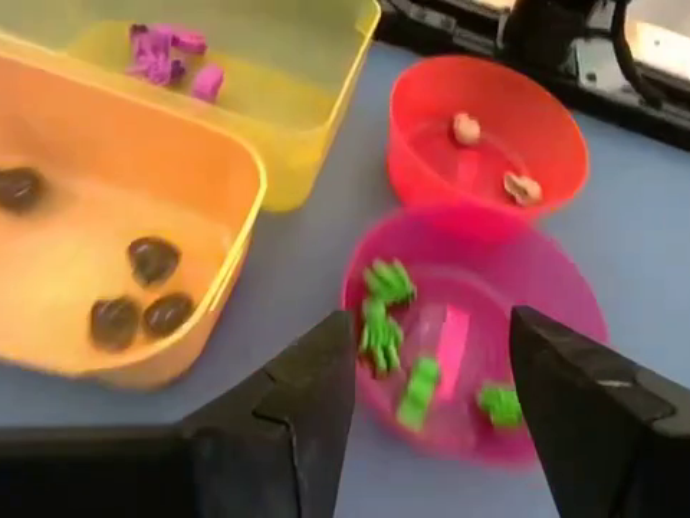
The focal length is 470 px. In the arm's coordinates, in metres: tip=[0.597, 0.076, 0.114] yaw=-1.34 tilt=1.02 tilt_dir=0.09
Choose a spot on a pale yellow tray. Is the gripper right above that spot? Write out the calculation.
Pale yellow tray: at (289, 87)
Where the gripper would land: (351, 454)
Gap right in the image: about -0.056 m
Gap up in the image: about 0.221 m
Image right, in the arm's axes = (cos(yaw), sin(yaw)) = (cos(-1.34), sin(-1.34)) = (0.229, -0.973)
Image up, in the arm's axes = (-sin(yaw), cos(yaw)) = (0.973, 0.229)
Move = gap right * image right + gap up * image up = -0.056 * (0.229, -0.973) + 0.221 * (0.973, 0.229) = (0.202, 0.105) m
New position = tip + move = (0.597, 0.076) + (0.202, 0.105) = (0.799, 0.181) m
Length of the move = sqrt(0.202^2 + 0.105^2) = 0.228 m
Lined up (within 0.02 m)? 0.228 >= 0.02, so no
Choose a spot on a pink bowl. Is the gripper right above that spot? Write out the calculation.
Pink bowl: at (561, 288)
Where the gripper would land: (351, 454)
Gap right in the image: about 0.091 m
Gap up in the image: about 0.073 m
Image right, in the arm's axes = (cos(yaw), sin(yaw)) = (cos(-1.34), sin(-1.34)) = (0.229, -0.973)
Image up, in the arm's axes = (-sin(yaw), cos(yaw)) = (0.973, 0.229)
Move = gap right * image right + gap up * image up = 0.091 * (0.229, -0.973) + 0.073 * (0.973, 0.229) = (0.092, -0.072) m
New position = tip + move = (0.597, 0.076) + (0.092, -0.072) = (0.689, 0.004) m
Length of the move = sqrt(0.092^2 + (-0.072)^2) = 0.117 m
Lined up (within 0.02 m)? 0.117 >= 0.02, so no
